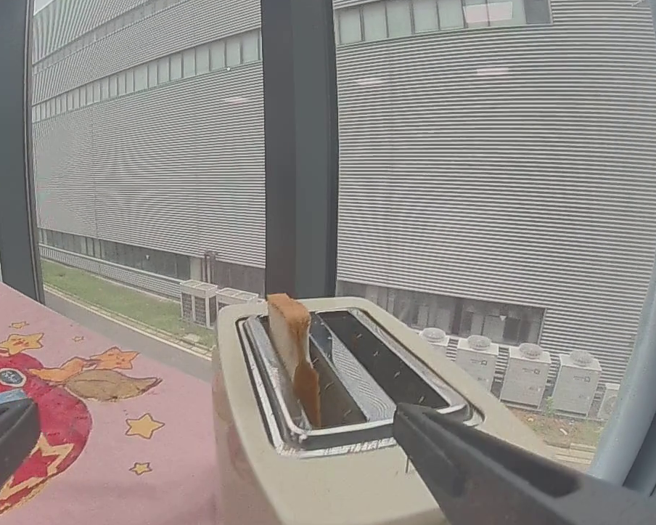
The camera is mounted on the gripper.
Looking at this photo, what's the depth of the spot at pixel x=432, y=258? Around 642 millimetres
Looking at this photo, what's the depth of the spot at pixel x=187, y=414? Around 395 millimetres
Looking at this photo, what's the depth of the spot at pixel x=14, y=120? Around 1172 millimetres
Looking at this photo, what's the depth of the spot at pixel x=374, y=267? Around 685 millimetres
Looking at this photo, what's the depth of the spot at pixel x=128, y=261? Around 991 millimetres
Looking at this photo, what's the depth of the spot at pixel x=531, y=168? Around 547 millimetres
